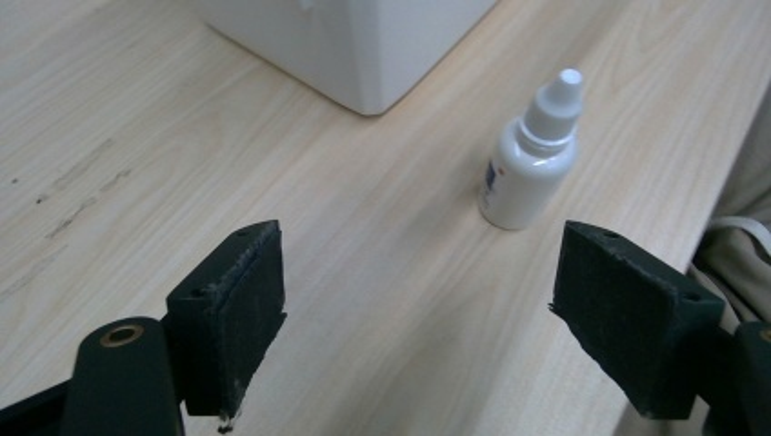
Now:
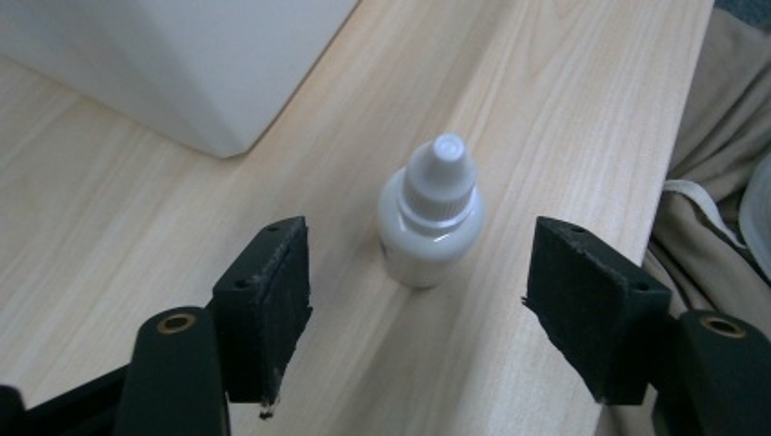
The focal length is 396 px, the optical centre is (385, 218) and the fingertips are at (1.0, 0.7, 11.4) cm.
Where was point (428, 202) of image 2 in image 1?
[547, 119]
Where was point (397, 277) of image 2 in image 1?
[489, 217]
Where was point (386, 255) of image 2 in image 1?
[490, 189]
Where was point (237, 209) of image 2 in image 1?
[366, 155]
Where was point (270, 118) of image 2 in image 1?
[406, 90]
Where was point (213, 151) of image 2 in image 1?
[359, 108]
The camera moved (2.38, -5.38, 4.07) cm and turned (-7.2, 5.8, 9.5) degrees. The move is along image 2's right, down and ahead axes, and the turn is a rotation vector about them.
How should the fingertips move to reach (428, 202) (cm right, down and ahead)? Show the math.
Same point in image 1: (547, 119)
Lens distortion: small
With the camera's turn undone = (547, 119) rotated by (7.2, -5.8, -9.5) degrees = (485, 46)
Shift in y = 46 - 202 = -156 px
Pixels from centre = 46 - 218 = -172 px
Depth = (focal length * move down - pixels from centre * move ahead) / shift = (396 * (-5.38) - (-172) * 4.07) / (-156) = (-2130.48 - (-700.04)) / (-156) = -1430.44 / (-156) = 9.2 cm
Right of the camera = (x - centre x) * depth / focal length = (428 - 385) * 9.2 / 396 = 1.0 cm
Down from the camera = (y - centre y) * depth / focal length = (202 - 218) * 9.2 / 396 = -0.4 cm
Offset = (right, down, depth) - fingertips = (1.0, -0.4, 9.2) - (1.0, 0.7, 11.4) = (0.0, -1.1, -2.2) cm
Between the fingers? maybe
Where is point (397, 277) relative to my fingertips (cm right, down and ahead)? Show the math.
Same point in image 1: (489, 217)
Lens distortion: small
With the camera's turn undone = (489, 217) rotated by (7.2, -5.8, -9.5) degrees = (442, 154)
Shift in y = 154 - 277 = -123 px
Pixels from centre = 154 - 218 = -64 px
Depth = (focal length * move down - pixels from centre * move ahead) / shift = (396 * (-5.38) - (-64) * 4.07) / (-123) = (-2130.48 - (-260.48)) / (-123) = -1870 / (-123) = 15.2 cm
Right of the camera = (x - centre x) * depth / focal length = (397 - 385) * 15.2 / 396 = 0.5 cm
Down from the camera = (y - centre y) * depth / focal length = (277 - 218) * 15.2 / 396 = 2.3 cm
Offset = (right, down, depth) - fingertips = (0.5, 2.3, 15.2) - (1.0, 0.7, 11.4) = (-0.5, 1.6, 3.8) cm
Between the fingers? no
